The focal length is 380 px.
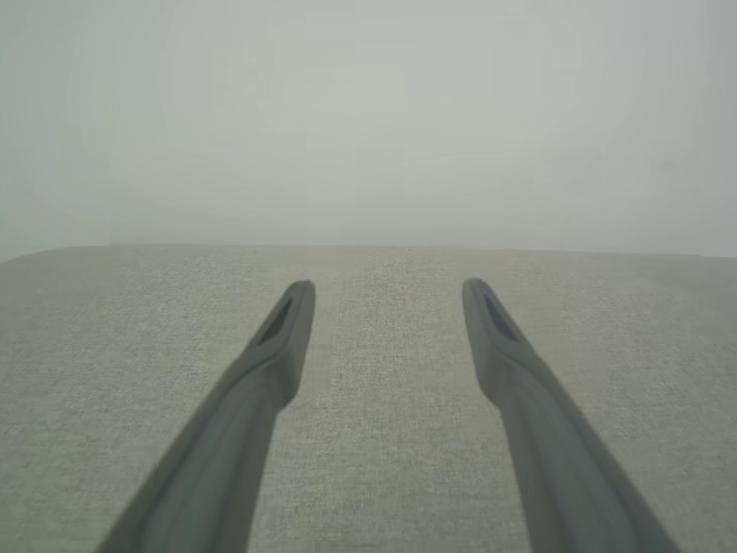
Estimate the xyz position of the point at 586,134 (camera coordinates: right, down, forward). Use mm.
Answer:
(337, -221, 542)

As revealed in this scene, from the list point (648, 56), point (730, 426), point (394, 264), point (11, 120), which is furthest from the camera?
point (11, 120)

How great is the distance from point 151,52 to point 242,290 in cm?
39.0

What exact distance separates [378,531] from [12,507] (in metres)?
0.183

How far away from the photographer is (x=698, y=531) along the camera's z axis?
0.173m

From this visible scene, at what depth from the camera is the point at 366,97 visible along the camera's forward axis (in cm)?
52.7

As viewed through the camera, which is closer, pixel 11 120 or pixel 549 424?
pixel 549 424

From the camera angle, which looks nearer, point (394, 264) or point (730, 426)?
point (730, 426)

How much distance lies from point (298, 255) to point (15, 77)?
50.6cm

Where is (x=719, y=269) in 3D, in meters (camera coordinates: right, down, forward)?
(0.413, -0.008, 0.397)

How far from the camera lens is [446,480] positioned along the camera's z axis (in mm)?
202

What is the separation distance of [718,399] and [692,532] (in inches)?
4.39

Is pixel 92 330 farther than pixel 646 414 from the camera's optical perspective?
Yes

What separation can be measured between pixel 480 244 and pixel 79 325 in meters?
0.549

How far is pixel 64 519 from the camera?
18.9 cm

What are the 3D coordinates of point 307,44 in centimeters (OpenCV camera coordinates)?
(-8.2, -31.0, 49.5)

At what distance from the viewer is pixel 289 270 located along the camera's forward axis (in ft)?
1.290

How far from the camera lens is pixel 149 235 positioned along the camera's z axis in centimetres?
66.5

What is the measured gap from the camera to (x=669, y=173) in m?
0.571

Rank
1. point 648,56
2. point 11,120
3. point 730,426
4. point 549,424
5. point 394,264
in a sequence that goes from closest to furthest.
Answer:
point 549,424
point 730,426
point 394,264
point 648,56
point 11,120

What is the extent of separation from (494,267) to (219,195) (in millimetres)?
450

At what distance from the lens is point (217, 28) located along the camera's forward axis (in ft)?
1.611

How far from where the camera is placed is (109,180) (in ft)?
2.017
